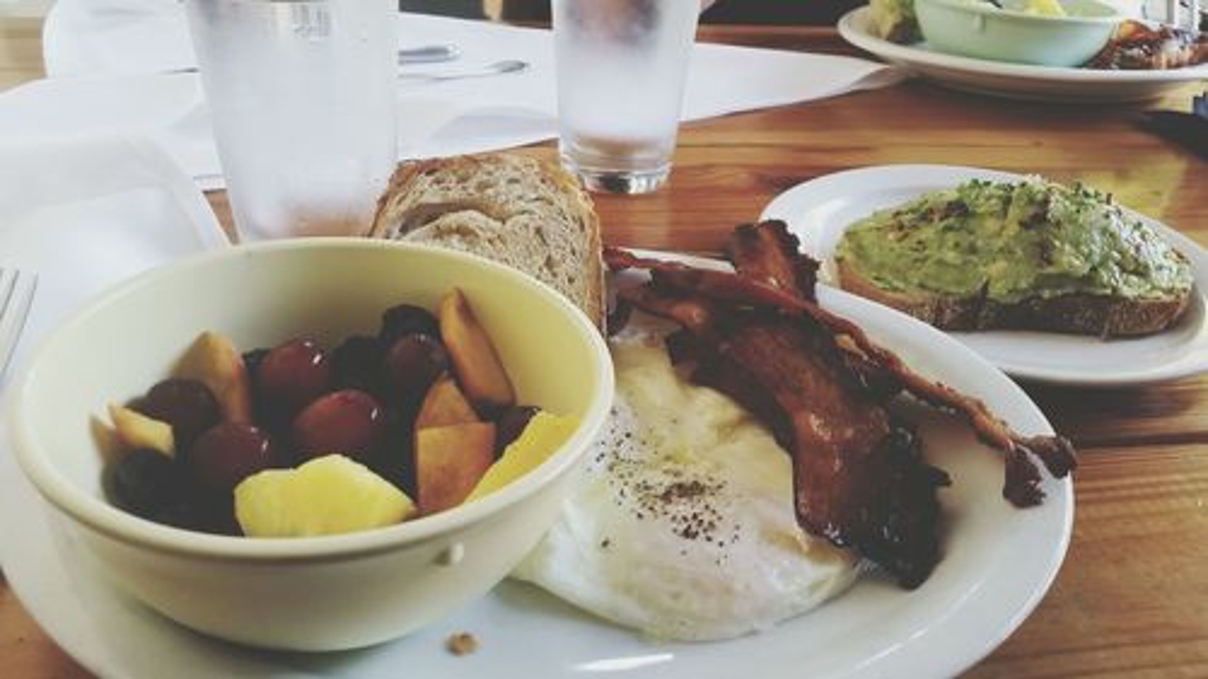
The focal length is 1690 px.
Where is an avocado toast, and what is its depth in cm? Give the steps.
Location: (1018, 262)
Endpoints: (839, 247), (1192, 276)
Apparent span = √((1192 - 839)² + (276 - 247)²) = 354 px
Actual span ≈ 13.0 cm
Distance from the camera = focal length × actual span / apparent span = 1690 × 13.0 / 354 = 62.1 cm
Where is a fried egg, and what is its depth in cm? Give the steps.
Location: (684, 515)
Endpoints: (612, 346), (774, 624)
Apparent span = √((774 - 612)² + (624 - 346)²) = 322 px
Actual span ≈ 8.5 cm
Distance from the camera = focal length × actual span / apparent span = 1690 × 8.5 / 322 = 44.6 cm
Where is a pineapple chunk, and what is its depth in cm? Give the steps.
Location: (317, 501)
Endpoints: (235, 503), (409, 498)
Apparent span = √((409 - 235)² + (503 - 498)²) = 174 px
Actual span ≈ 4.0 cm
Distance from the camera = focal length × actual span / apparent span = 1690 × 4.0 / 174 = 38.9 cm
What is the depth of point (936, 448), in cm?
48.7
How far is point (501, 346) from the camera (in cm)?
46.3
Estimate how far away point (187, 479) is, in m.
0.41
